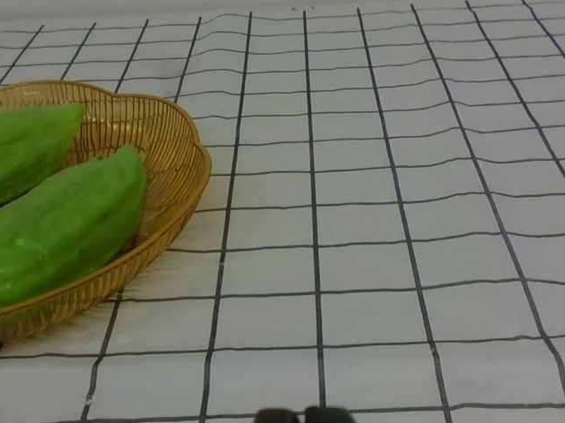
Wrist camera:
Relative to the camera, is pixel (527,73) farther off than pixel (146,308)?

Yes.

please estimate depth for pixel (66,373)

0.342 m.

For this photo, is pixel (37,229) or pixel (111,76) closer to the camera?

Pixel (37,229).

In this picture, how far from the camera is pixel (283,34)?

0.686 m.

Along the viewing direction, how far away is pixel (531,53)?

0.618 m.

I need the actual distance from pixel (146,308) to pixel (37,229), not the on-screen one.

0.062 m.

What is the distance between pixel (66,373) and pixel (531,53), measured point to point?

0.437 m.

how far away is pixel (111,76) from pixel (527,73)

0.312 m.

